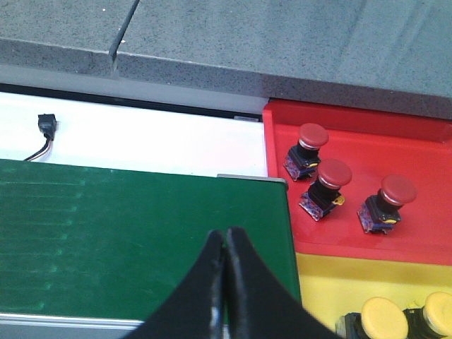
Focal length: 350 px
Looking at the wrist camera feed, what's the up/down separation between the yellow button seen at (x=383, y=320) and the gripper's pointing line?
A) up: 14.9 centimeters
B) down: 14.9 centimeters
B

Tell me how much farther the gripper must advance to line up with the yellow button seen at (x=383, y=320).
A) 45.9 centimeters
B) 88.6 centimeters
C) 23.7 centimeters
D) 12.3 centimeters
D

Tell me if the yellow button seen at (x=383, y=320) is further right than the fingers.
A) Yes
B) No
A

Quick one: in the hand's frame, is the yellow tray seen at (x=336, y=284) up or down from the tool line, and how far?
A) up: 18.7 centimeters
B) down: 18.7 centimeters
B

Forward distance along the tool axis, fingertips to the yellow tray seen at (x=336, y=284)?
A) 35.6 centimeters
B) 59.8 centimeters
C) 21.2 centimeters
D) 100.6 centimeters
C

